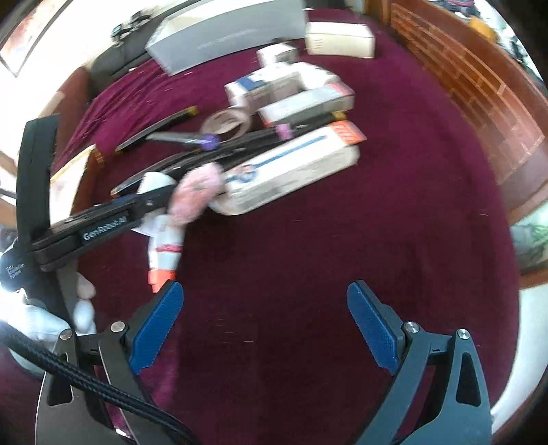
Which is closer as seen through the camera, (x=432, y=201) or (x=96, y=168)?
(x=432, y=201)

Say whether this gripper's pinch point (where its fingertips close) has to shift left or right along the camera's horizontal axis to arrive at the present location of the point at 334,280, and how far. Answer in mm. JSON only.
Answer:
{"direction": "right", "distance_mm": 54}

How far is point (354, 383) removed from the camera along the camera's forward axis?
0.12m

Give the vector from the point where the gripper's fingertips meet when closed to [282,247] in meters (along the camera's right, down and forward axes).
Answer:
(0.013, -0.015, 0.046)

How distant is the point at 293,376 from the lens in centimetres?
13.4

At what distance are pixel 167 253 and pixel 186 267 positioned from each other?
2.7 cm

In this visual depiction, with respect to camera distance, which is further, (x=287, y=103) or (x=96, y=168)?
(x=96, y=168)

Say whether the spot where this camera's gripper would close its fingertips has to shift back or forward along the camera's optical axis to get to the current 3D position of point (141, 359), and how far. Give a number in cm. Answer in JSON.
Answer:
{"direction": "back", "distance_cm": 7.0}

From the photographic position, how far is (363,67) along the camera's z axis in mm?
230

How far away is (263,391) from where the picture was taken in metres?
0.13

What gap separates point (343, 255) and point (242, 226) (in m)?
0.09

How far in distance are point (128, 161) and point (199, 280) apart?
22.8 centimetres

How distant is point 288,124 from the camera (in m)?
0.19

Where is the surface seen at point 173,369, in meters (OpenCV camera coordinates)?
(-0.089, 0.143, 0.154)

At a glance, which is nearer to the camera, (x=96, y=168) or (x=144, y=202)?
(x=144, y=202)

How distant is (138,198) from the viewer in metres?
0.15

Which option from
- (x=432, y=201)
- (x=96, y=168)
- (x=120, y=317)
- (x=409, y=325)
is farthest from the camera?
(x=96, y=168)

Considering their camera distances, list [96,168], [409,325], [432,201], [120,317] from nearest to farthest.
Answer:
1. [409,325]
2. [432,201]
3. [120,317]
4. [96,168]

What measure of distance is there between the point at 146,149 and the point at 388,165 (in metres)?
0.31

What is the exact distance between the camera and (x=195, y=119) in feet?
0.86

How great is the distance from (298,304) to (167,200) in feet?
0.45

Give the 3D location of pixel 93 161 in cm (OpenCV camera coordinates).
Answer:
(-29.2, -10.2, 26.0)

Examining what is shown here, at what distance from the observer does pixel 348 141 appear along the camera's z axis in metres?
0.17

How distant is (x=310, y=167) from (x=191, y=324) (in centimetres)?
17.5

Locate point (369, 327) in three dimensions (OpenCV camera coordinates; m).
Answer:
(0.049, 0.050, 0.081)

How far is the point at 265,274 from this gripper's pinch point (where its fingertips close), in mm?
42

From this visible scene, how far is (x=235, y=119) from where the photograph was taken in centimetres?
21.3
